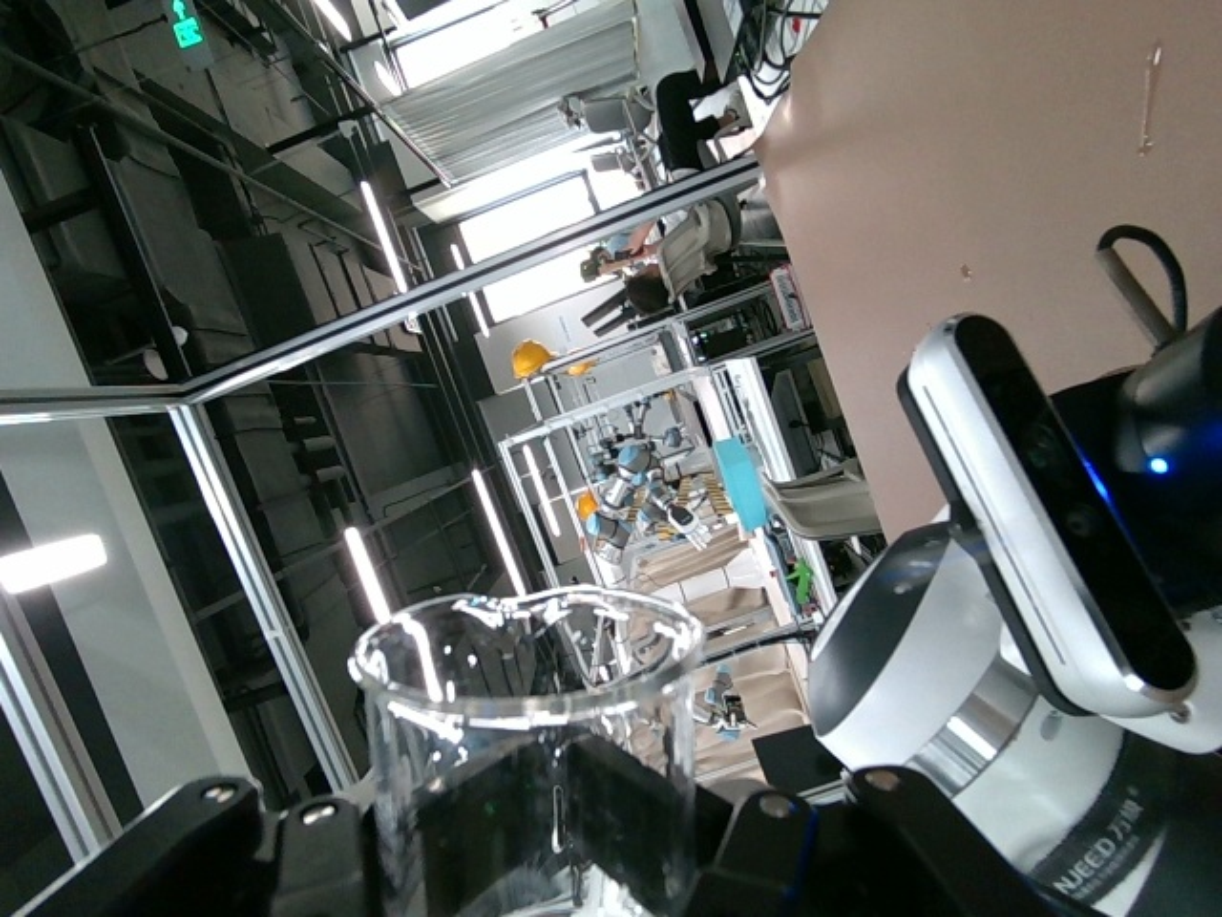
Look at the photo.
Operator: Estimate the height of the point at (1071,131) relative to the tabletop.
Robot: About 0.0in
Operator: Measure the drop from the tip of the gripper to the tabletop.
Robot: About 14.4in
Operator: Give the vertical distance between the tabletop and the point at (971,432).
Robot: About 9.9in
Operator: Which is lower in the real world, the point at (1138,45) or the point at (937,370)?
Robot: The point at (1138,45)
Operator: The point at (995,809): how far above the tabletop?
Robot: About 10.6in
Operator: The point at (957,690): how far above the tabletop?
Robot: About 10.6in
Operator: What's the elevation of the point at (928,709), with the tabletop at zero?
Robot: About 11.0in
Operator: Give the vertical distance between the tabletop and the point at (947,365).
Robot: About 9.9in
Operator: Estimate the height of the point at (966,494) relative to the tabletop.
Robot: About 10.1in
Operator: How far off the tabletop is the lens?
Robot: About 12.8in
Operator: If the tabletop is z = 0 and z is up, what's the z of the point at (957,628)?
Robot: About 10.3in
